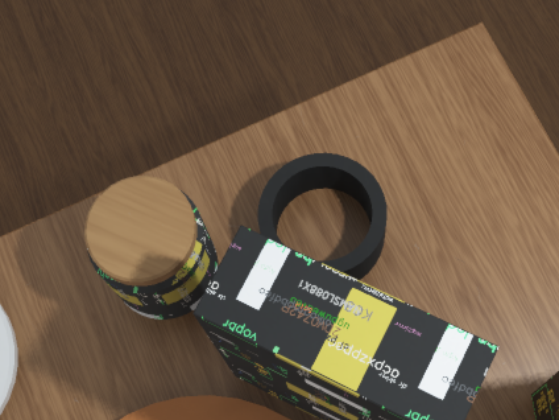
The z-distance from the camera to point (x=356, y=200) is 79.0 centimeters.
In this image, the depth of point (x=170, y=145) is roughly 183.3 centimeters.
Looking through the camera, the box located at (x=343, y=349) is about 53.7 centimeters away.
